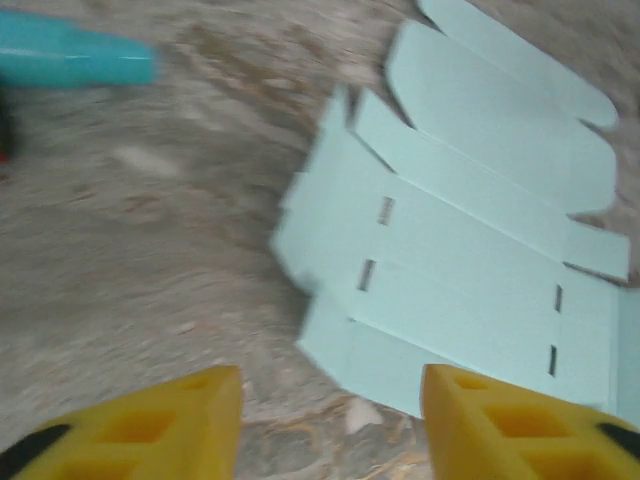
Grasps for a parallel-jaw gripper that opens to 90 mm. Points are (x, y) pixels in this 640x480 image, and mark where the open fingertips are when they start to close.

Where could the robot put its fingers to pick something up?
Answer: [[272, 168], [340, 194]]

